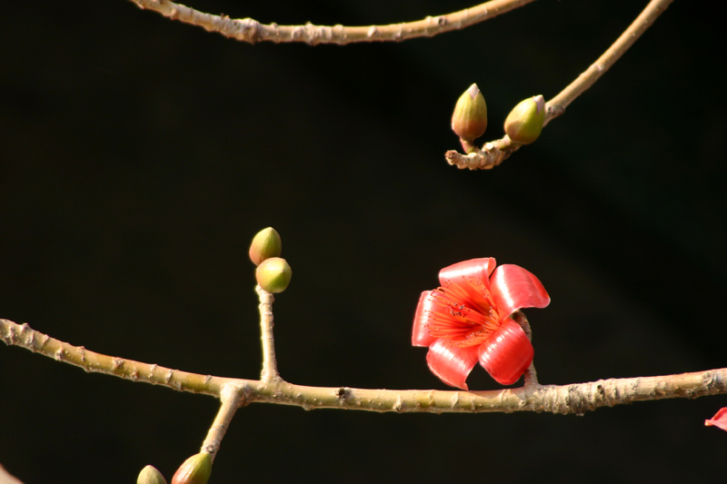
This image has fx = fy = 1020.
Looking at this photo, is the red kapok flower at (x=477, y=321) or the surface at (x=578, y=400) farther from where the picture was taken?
the red kapok flower at (x=477, y=321)
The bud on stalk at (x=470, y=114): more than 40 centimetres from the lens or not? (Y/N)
Y
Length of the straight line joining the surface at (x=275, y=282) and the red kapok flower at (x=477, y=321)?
16.5 centimetres
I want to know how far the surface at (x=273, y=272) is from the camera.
70.7 centimetres
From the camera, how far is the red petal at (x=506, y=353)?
67.9 centimetres
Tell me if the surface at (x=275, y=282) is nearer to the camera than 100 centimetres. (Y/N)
Y
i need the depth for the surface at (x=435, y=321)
76.8 centimetres
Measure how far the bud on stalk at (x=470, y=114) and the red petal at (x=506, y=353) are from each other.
16.9 centimetres
